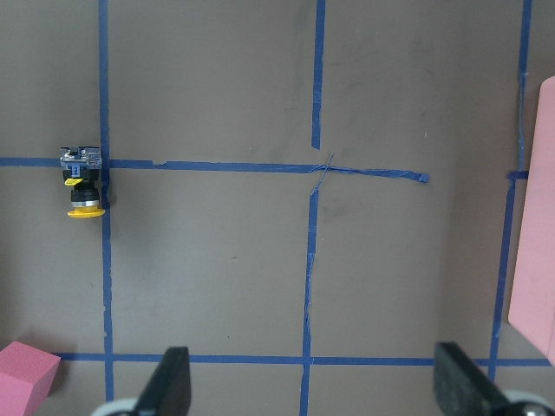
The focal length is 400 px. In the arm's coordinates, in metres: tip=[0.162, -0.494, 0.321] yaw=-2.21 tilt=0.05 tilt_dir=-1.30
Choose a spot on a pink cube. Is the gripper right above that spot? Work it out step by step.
Pink cube: pixel (28, 368)
Spot straight below the gripper: (282, 241)
Offset right in the image ≈ -0.292 m
Offset up in the image ≈ -0.131 m
Image right, in the arm's axes = (cos(yaw), sin(yaw)) = (cos(-2.21), sin(-2.21)) = (-0.597, -0.803)
Image up, in the arm's axes = (-sin(yaw), cos(yaw)) = (0.803, -0.597)
Move = offset right · image right + offset up · image up = -0.292 · (-0.597, -0.803) + (-0.131) · (0.803, -0.597) = (0.069, 0.313) m
Target = tip + move = (0.162, -0.494) + (0.069, 0.313) = (0.231, -0.181) m
Distance to move = √(0.069² + 0.313²) = 0.321 m
Lined up (within 0.02 m)? 0.321 ≥ 0.02, so no
